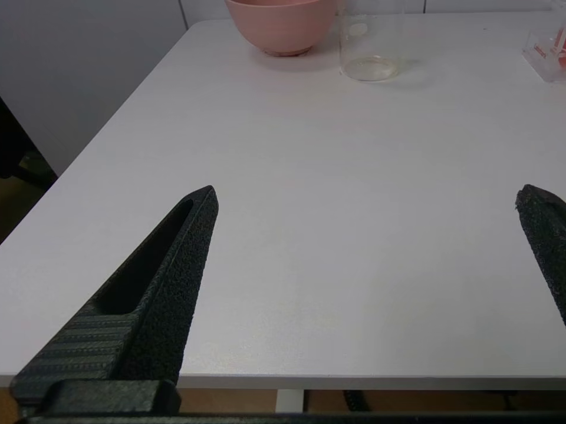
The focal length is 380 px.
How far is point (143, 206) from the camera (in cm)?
31.2
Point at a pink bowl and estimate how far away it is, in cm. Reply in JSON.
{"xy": [283, 25], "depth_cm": 45.9}
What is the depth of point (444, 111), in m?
0.40
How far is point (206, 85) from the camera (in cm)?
45.7
